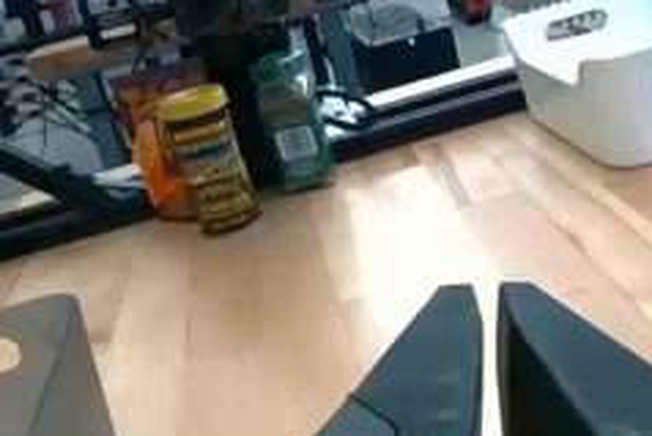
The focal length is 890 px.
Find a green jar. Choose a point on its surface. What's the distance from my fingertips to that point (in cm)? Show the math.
Where the fingertips would meet: pixel (477, 325), depth ≈ 10.9 cm
Green jar: pixel (294, 124), depth ≈ 67.7 cm
Forward = object depth - fingertip depth = 67.7 - 10.9 = 56.8 cm
Right of the fingertips ≈ -8.5 cm
Down from the fingertips ≈ -5.6 cm
Total distance = sqrt(forward^2 + right^2 + down^2) = sqrt(56.8^2 + (-8.5)^2 + (-5.6)^2) = 57.7 cm
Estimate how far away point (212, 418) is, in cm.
44.1
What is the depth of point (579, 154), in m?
0.64
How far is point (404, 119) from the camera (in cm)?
77.7
